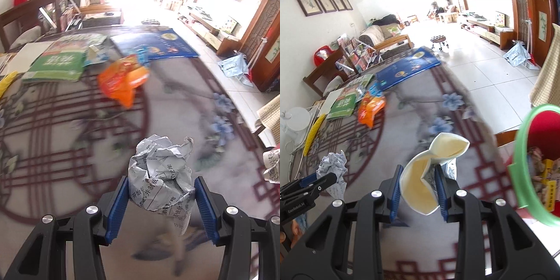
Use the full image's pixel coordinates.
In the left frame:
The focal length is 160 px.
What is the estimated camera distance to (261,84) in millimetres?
1695

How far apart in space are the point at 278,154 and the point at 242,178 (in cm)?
11.4

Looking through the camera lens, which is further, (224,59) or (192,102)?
(224,59)

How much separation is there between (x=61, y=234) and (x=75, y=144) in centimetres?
20.5

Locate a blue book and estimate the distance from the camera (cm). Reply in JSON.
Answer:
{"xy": [154, 46], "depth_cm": 43.4}

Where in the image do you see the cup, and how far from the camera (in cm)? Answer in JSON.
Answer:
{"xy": [279, 165], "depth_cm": 14.0}

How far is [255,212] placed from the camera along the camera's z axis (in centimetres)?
21.1

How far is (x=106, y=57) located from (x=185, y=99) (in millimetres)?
218

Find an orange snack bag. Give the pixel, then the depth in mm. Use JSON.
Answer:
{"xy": [122, 82], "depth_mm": 292}

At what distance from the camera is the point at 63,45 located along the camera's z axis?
398 mm

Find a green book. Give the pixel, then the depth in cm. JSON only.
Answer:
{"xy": [60, 64], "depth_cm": 34.3}

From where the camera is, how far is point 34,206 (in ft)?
0.63

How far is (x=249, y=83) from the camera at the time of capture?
172.8 cm

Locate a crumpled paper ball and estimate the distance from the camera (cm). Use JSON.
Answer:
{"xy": [160, 171], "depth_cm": 10.9}

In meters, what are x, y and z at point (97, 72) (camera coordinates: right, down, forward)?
(-0.109, -0.162, 0.350)

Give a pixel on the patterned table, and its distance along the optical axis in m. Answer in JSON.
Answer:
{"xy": [60, 128], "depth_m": 0.266}

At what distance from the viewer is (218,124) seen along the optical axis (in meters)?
0.31

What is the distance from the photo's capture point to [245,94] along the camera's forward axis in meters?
1.63

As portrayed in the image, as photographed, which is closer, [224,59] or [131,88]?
[131,88]

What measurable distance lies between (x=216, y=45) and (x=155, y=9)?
95.76 inches

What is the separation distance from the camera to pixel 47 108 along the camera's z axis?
0.28m

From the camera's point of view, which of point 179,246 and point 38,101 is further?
point 38,101

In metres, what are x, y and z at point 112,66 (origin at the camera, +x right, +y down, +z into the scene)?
(-0.061, -0.153, 0.302)
